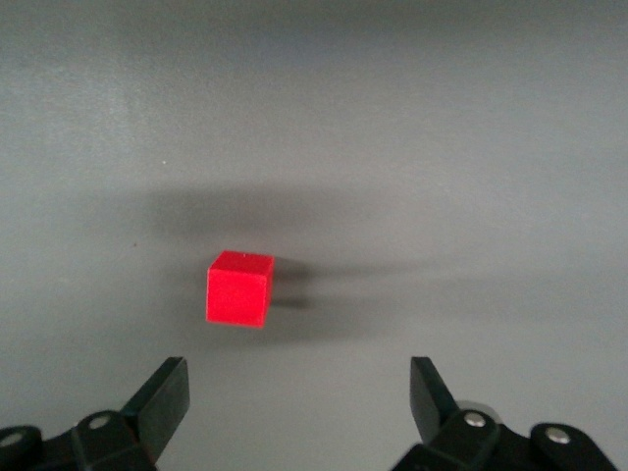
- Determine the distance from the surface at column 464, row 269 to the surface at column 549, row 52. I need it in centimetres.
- approximately 13.8 cm
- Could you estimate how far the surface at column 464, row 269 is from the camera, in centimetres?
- approximately 25.4 cm
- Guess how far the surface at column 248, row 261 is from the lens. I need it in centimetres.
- approximately 24.0 cm
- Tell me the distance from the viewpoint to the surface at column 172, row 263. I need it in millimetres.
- approximately 256 mm
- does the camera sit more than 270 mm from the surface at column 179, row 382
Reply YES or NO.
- NO
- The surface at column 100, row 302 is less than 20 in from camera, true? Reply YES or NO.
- YES
